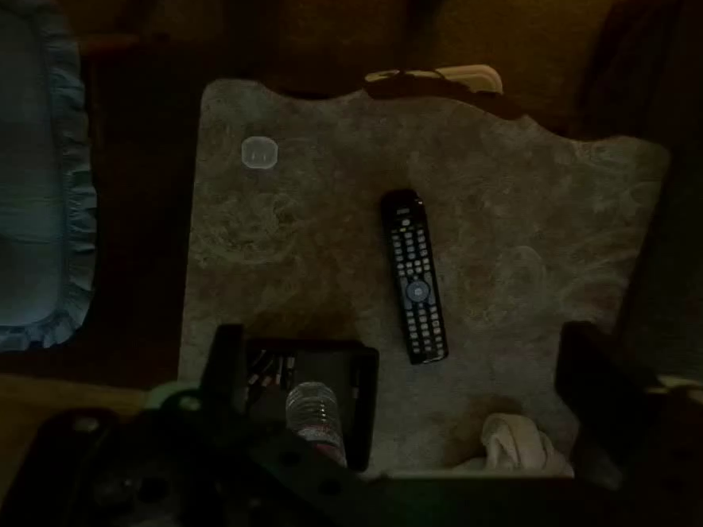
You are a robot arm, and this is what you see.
Which is further into the scene, the surface at 574,17 or the surface at 387,248? the surface at 574,17
Which is at a greater distance from the camera, the surface at 595,458 or the surface at 499,501? the surface at 595,458
From where this photo was taken, how far away is the surface at 234,308? A rough figure will do. 699 mm
Does the surface at 679,91 sit beyond the 1000 mm mark from the camera? Answer yes or no. no
